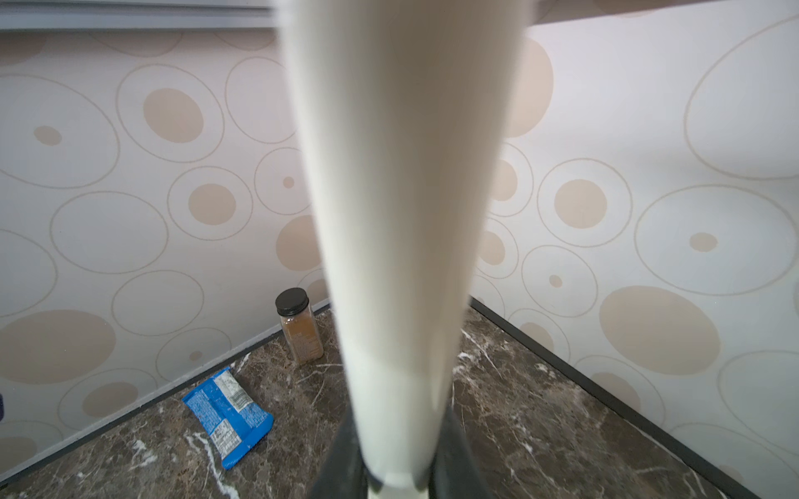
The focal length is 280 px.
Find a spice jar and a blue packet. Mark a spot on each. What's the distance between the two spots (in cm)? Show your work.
Spice jar: pixel (292, 302), depth ≈ 38.0 cm
Blue packet: pixel (237, 423), depth ≈ 34.8 cm
Offset in the image plane ≈ 14.6 cm
Depth offset = 38.0 − 34.8 = 3.2 cm
Straight-line distance = √(offset in the image plane² + depth offset²) = √(14.6² + 3.2²) = 14.9 cm
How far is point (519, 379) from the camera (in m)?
0.386
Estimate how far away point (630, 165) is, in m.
0.286
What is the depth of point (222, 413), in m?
0.360
